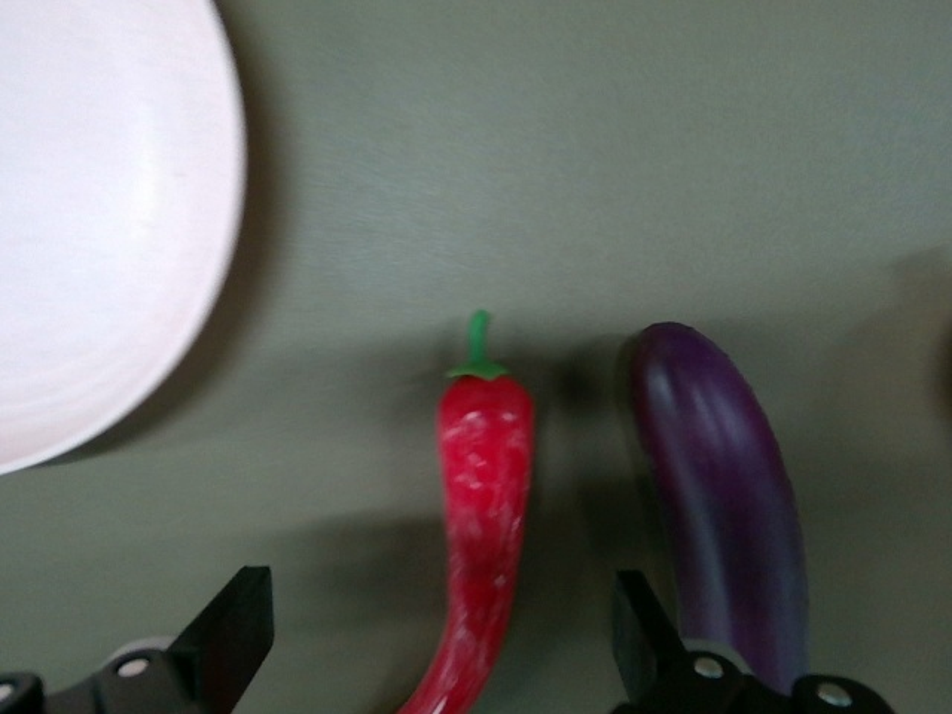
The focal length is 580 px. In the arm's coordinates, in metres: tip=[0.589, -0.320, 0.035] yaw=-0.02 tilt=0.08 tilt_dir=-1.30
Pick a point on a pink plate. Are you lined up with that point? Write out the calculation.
Pink plate: at (88, 223)
Going straight down, the gripper lands at: (446, 549)
Gap right in the picture: about -0.109 m
Gap up in the picture: about 0.105 m
Picture right, in the arm's axes = (cos(yaw), sin(yaw)) = (cos(-0.02), sin(-0.02)) = (1.000, -0.020)
Picture up, in the arm's axes = (-sin(yaw), cos(yaw)) = (0.020, 1.000)
Move = gap right * picture right + gap up * picture up = -0.109 * (1.000, -0.020) + 0.105 * (0.020, 1.000) = (-0.107, 0.107) m
Target = tip + move = (0.589, -0.320) + (-0.107, 0.107) = (0.482, -0.213) m
Distance to move = sqrt((-0.107)^2 + 0.107^2) = 0.151 m
Lined up (within 0.02 m)? 0.151 >= 0.02, so no
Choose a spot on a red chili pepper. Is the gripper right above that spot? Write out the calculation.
Red chili pepper: at (485, 505)
Going straight down, the gripper lands at: (446, 549)
Gap right in the picture: about 0.013 m
Gap up in the picture: about 0.016 m
Picture right, in the arm's axes = (cos(yaw), sin(yaw)) = (cos(-0.02), sin(-0.02)) = (1.000, -0.020)
Picture up, in the arm's axes = (-sin(yaw), cos(yaw)) = (0.020, 1.000)
Move = gap right * picture right + gap up * picture up = 0.013 * (1.000, -0.020) + 0.016 * (0.020, 1.000) = (0.013, 0.016) m
Target = tip + move = (0.589, -0.320) + (0.013, 0.016) = (0.602, -0.304) m
Distance to move = sqrt(0.013^2 + 0.016^2) = 0.021 m
Lined up (within 0.02 m)? 0.021 >= 0.02, so no
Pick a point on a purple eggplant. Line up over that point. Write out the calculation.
Purple eggplant: at (722, 493)
Going straight down, the gripper lands at: (446, 549)
Gap right in the picture: about 0.084 m
Gap up in the picture: about 0.020 m
Picture right, in the arm's axes = (cos(yaw), sin(yaw)) = (cos(-0.02), sin(-0.02)) = (1.000, -0.020)
Picture up, in the arm's axes = (-sin(yaw), cos(yaw)) = (0.020, 1.000)
Move = gap right * picture right + gap up * picture up = 0.084 * (1.000, -0.020) + 0.020 * (0.020, 1.000) = (0.084, 0.018) m
Target = tip + move = (0.589, -0.320) + (0.084, 0.018) = (0.673, -0.302) m
Distance to move = sqrt(0.084^2 + 0.018^2) = 0.086 m
Lined up already (within 0.02 m)? 0.086 >= 0.02, so no
